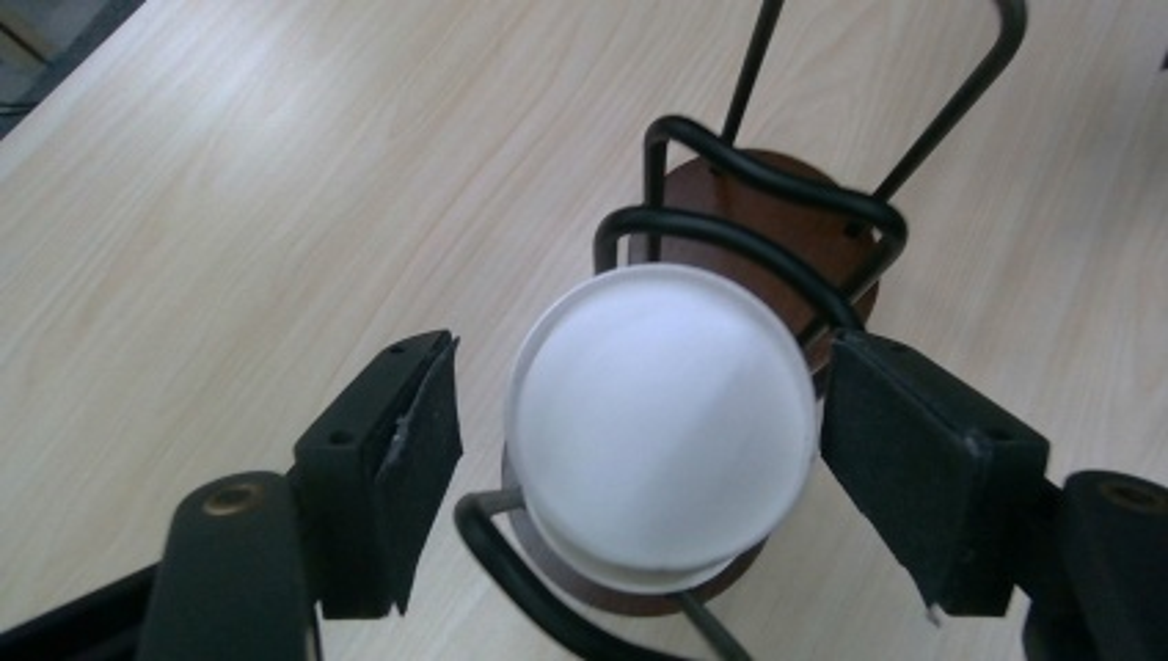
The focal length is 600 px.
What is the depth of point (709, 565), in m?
0.10
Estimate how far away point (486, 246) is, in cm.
27.5
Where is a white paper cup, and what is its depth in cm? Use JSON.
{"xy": [662, 400], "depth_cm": 8.7}
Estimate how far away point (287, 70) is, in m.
0.31
